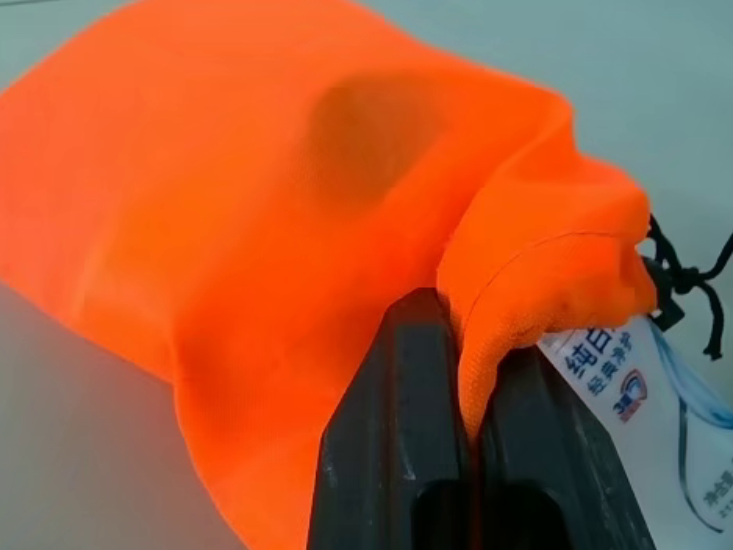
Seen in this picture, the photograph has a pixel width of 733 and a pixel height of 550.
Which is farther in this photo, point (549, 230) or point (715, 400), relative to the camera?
point (715, 400)

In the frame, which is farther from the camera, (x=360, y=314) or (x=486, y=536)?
(x=360, y=314)

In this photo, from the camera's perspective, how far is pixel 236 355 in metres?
0.10

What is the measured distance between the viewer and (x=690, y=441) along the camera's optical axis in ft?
0.39

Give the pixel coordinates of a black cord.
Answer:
(694, 275)

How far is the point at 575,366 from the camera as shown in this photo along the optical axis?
0.10 meters

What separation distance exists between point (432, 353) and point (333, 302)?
1.28 inches

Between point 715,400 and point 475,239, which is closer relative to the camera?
point 475,239

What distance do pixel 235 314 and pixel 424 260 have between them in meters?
0.03

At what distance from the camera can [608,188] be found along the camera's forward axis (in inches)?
3.62

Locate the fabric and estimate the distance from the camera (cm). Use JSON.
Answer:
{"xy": [510, 278], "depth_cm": 7.5}

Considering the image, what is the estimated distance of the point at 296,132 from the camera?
112 mm

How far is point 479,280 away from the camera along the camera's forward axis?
8.0 cm

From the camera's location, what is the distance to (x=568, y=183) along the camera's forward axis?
0.317ft

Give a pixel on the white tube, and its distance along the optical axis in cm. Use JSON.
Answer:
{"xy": [666, 427], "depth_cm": 11.5}

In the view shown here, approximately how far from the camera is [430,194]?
4.17 inches

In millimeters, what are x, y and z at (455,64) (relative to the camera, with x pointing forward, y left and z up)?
(116, -17, 40)

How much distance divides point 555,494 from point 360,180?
0.07 meters

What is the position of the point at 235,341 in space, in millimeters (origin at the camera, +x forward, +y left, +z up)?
(104, 22, -11)
